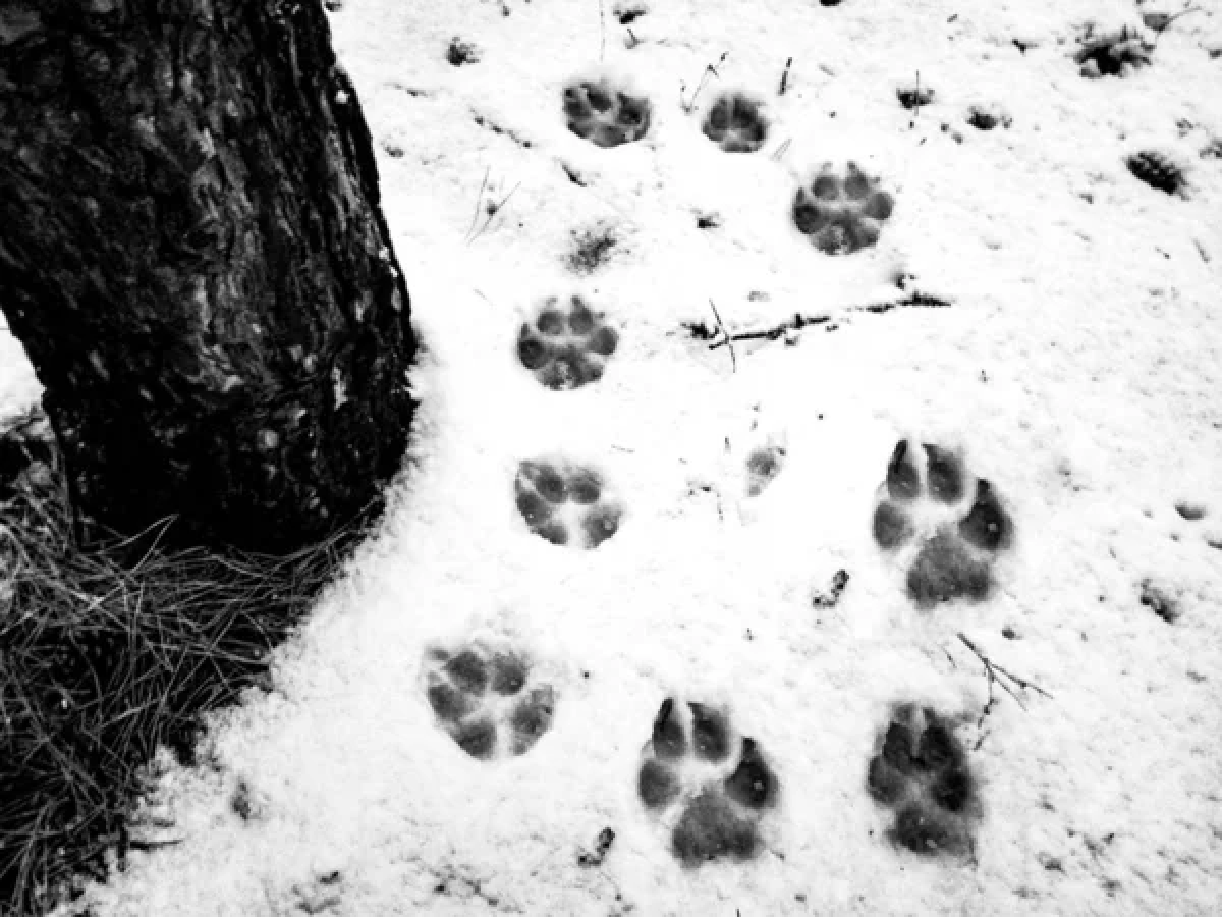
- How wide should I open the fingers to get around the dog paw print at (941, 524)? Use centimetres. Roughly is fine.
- around 7cm
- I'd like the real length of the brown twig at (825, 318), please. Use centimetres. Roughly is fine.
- around 16cm
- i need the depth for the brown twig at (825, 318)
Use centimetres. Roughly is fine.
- around 73cm
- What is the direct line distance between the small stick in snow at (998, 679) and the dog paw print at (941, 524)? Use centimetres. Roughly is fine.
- around 9cm
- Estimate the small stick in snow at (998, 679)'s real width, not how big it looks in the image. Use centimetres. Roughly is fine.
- around 3cm
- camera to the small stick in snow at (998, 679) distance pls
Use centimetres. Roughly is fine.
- around 64cm
